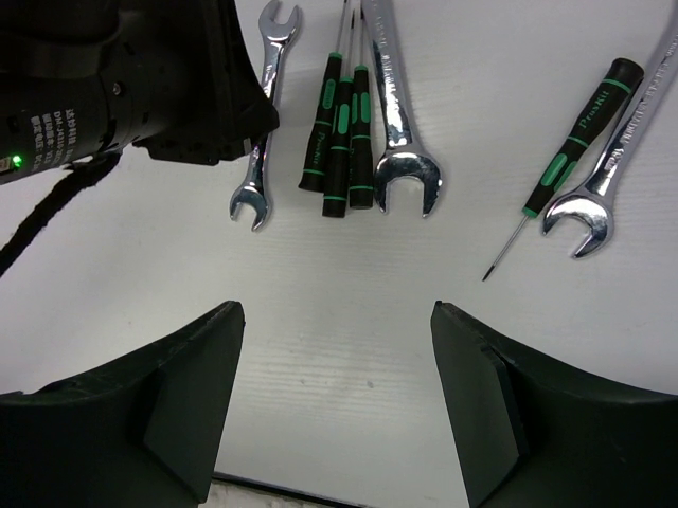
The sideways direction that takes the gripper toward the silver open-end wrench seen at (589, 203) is right.
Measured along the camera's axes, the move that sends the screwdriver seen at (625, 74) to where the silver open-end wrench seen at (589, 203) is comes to 0.9 centimeters to the left, 6.9 centimeters down and 1.9 centimeters forward.
